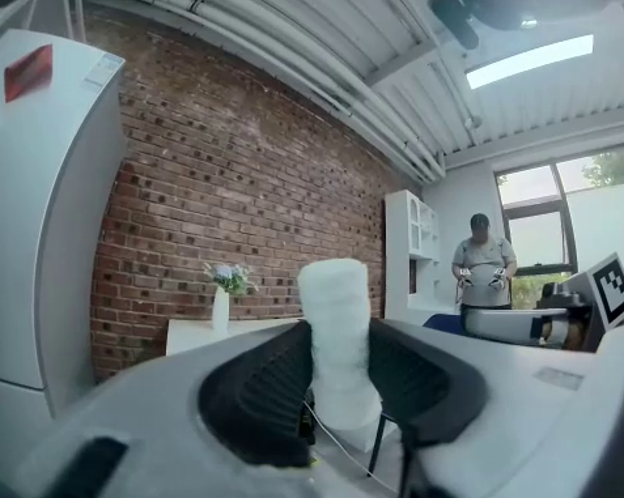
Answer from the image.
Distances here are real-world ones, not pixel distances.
[INFO] Distance (pixel (233, 60), pixel (474, 107)): 2.49 metres.
[INFO] pixel (233, 60) z distance from camera: 1.04 metres.
[INFO] pixel (370, 149) depth value: 1.99 metres.
[INFO] pixel (474, 107) depth estimate: 1.48 metres.
[INFO] pixel (412, 148) / pixel (255, 124) distance: 1.91 metres.
[INFO] which farther pixel (255, 124) or pixel (412, 148): Pixel (412, 148).
[INFO] pixel (164, 111) camera distance: 0.82 metres.
[INFO] pixel (329, 166) depth from viewpoint: 1.57 metres.
